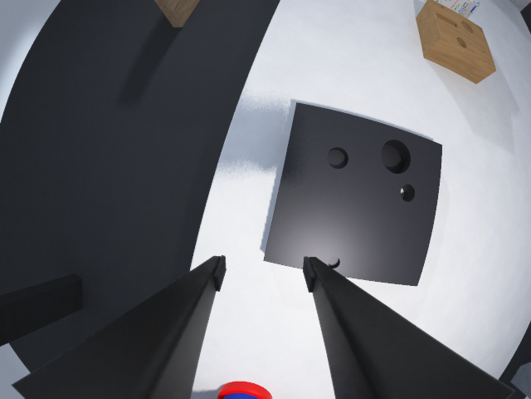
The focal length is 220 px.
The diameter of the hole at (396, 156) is 0.041 m.
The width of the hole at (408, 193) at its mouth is 0.021 m.
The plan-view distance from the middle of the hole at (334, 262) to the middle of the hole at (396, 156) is 0.143 m.
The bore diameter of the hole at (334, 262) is 0.014 m.
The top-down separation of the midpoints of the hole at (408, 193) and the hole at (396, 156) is 0.045 m.
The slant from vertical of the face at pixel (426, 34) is 0 degrees.
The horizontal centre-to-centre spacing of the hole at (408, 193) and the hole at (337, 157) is 0.096 m.
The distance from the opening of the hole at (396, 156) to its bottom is 0.025 m.
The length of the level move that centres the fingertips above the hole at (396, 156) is 0.165 m.
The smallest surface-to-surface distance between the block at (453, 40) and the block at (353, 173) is 0.163 m.
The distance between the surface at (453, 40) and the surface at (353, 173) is 0.282 m.
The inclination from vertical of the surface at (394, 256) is 90 degrees.
